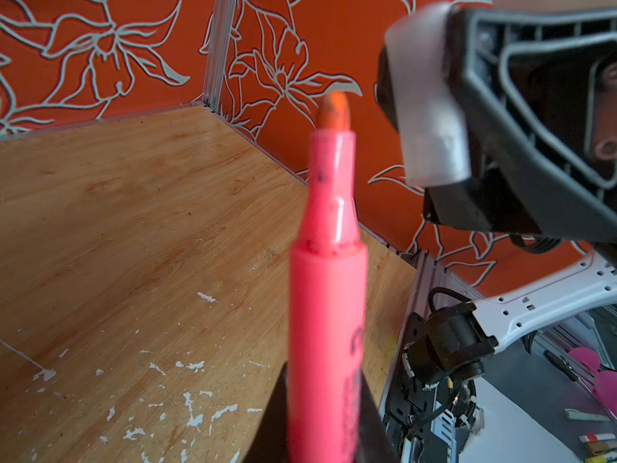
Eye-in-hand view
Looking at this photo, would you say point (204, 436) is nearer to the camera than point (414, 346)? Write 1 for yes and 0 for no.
1
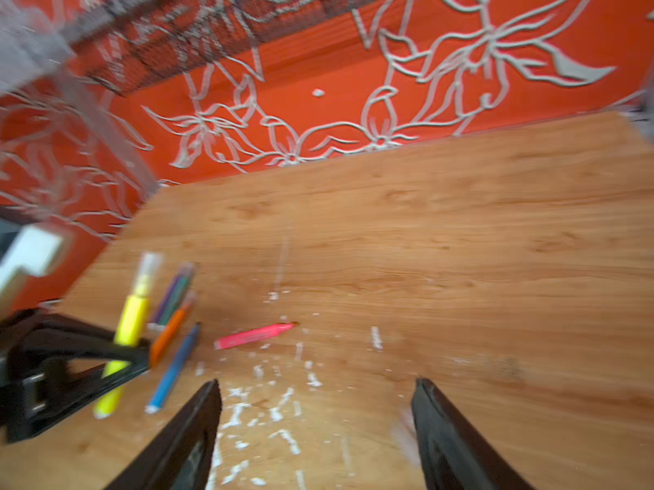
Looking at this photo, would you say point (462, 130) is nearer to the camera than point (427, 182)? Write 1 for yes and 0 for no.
0
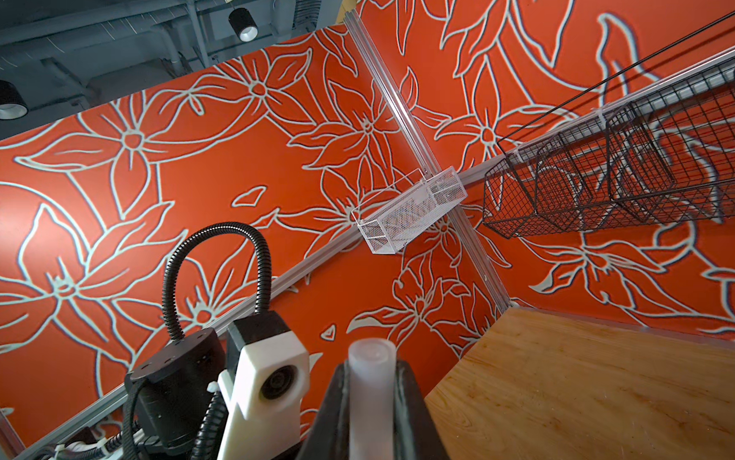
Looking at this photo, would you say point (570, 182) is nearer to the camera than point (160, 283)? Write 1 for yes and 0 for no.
1
